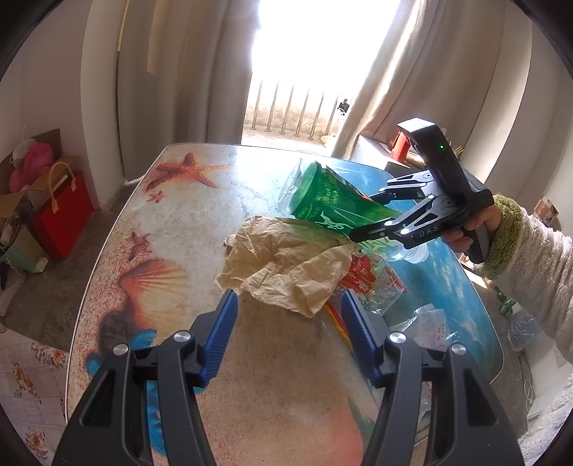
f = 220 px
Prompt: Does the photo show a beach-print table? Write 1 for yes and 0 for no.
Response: 1

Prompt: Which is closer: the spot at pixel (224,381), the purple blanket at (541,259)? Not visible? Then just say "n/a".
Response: n/a

